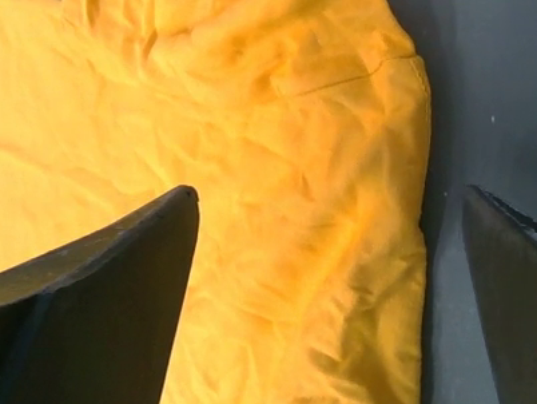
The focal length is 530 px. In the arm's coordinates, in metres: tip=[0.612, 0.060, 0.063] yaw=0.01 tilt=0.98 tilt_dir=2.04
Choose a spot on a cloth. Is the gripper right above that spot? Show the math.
Cloth: pixel (222, 50)
Where the gripper would land: (369, 188)
Offset right in the picture: about -0.057 m
Offset up in the picture: about 0.047 m
Picture right, in the arm's axes = (cos(yaw), sin(yaw)) = (cos(0.01), sin(0.01)) = (1.000, 0.010)
Picture up, in the arm's axes = (-sin(yaw), cos(yaw)) = (-0.010, 1.000)
Move = offset right * picture right + offset up * picture up = -0.057 * (1.000, 0.010) + 0.047 * (-0.010, 1.000) = (-0.057, 0.046) m
Goal = tip + move = (0.612, 0.060) + (-0.057, 0.046) = (0.555, 0.106) m
Length of the move = sqrt((-0.057)^2 + 0.046^2) = 0.073 m
Lined up (within 0.02 m)? 0.073 >= 0.02, so no
